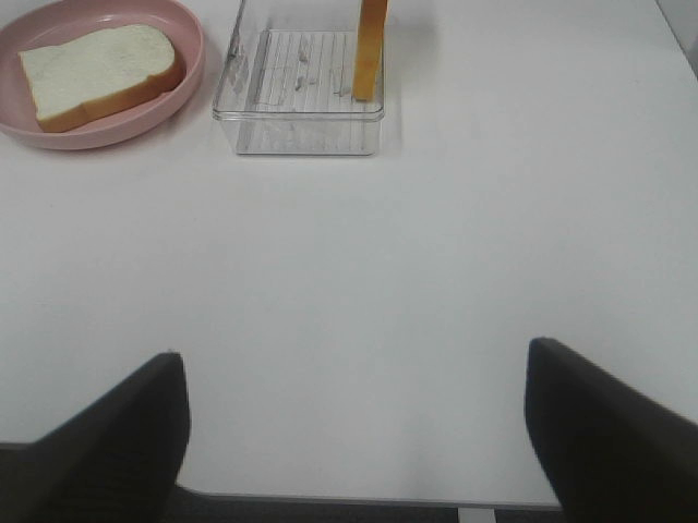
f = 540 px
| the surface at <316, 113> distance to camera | 40.7 centimeters |
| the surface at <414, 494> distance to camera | 30.1 centimeters |
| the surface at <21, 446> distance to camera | 32.2 centimeters |
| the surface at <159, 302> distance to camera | 37.3 centimeters |
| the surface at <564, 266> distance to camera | 38.0 centimeters |
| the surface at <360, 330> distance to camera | 35.7 centimeters |
